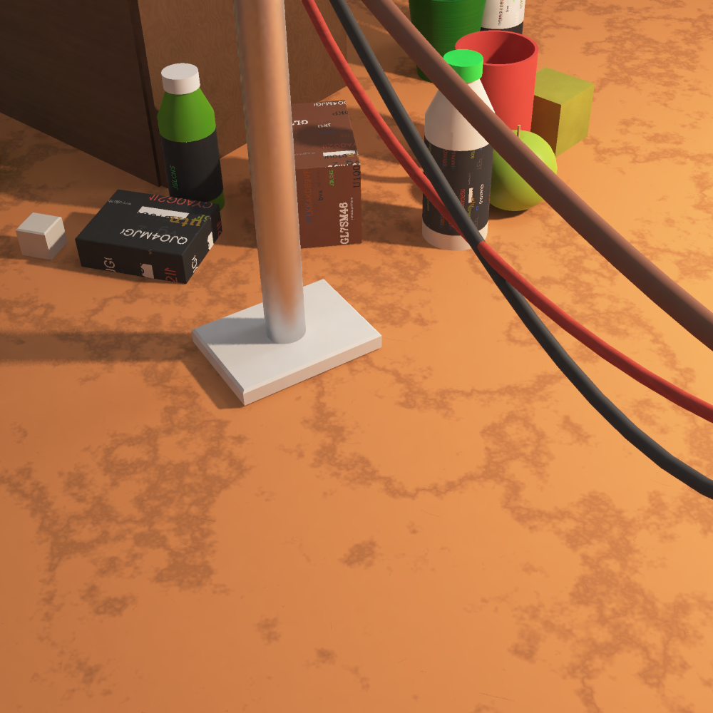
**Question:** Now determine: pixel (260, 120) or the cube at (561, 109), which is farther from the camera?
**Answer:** The cube at (561, 109)

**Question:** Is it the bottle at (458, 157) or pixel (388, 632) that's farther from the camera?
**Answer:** The bottle at (458, 157)

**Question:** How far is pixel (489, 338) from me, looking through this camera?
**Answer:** Around 78.2 cm

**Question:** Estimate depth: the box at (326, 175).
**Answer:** Around 83.1 cm

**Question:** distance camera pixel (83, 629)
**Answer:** Around 59.3 cm

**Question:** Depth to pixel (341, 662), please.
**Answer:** Around 57.4 cm

